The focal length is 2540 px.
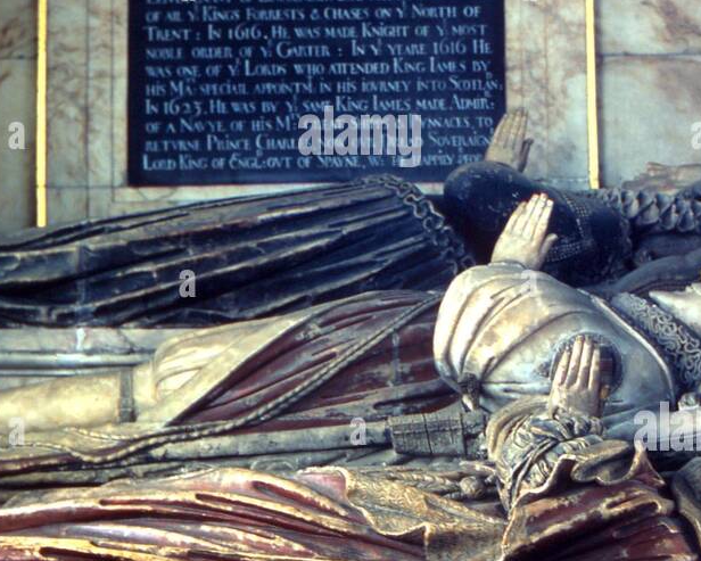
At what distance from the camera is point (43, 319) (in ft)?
36.7

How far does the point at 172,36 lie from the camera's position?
1240 centimetres

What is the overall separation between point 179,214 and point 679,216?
2255 millimetres

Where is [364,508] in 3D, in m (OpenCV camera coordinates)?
(0.05, 0.83, 9.25)

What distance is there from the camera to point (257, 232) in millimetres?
11337

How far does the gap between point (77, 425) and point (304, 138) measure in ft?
8.16

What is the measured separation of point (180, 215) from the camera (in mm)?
11414

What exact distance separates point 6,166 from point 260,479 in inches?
138

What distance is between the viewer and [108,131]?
1234cm

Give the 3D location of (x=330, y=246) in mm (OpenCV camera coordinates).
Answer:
(-89, -152, 11323)

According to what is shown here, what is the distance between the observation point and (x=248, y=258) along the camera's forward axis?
11.3 m

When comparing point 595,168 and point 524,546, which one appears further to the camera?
point 595,168

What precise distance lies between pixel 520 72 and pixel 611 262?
150cm

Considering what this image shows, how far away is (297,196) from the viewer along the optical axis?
37.5 ft

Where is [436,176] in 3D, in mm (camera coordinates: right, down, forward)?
(416, -502, 12285)

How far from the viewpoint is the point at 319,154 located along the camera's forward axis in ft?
40.3

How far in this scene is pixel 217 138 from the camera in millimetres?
12321

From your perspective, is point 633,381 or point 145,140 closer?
point 633,381

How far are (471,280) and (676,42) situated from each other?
2.75m

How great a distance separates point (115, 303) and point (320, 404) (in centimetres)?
131

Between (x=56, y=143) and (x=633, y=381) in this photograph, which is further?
(x=56, y=143)
